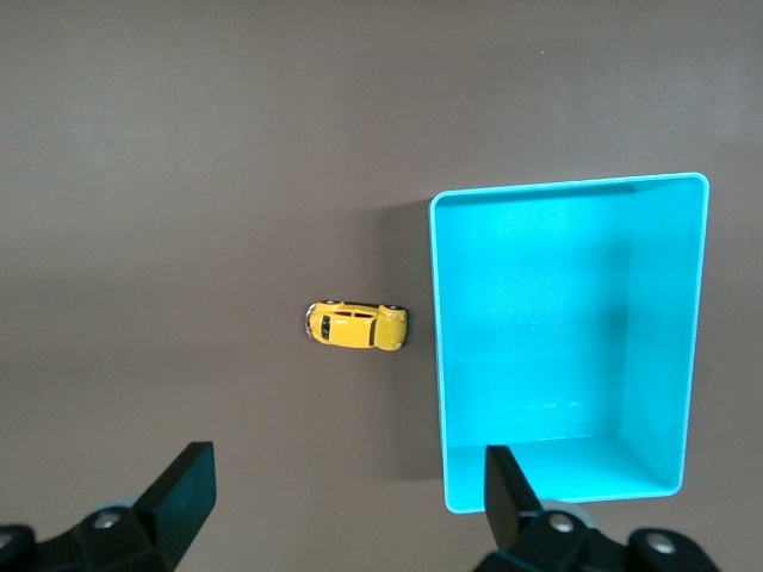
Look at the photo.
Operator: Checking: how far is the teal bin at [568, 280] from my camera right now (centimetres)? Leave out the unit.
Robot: 51.2
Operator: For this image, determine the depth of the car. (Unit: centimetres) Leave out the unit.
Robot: 48.0
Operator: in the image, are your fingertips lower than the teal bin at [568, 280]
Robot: yes
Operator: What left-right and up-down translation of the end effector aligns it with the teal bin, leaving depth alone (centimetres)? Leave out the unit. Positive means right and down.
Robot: (21.8, -2.7)
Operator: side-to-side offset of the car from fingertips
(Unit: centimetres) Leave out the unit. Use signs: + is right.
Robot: -2.3
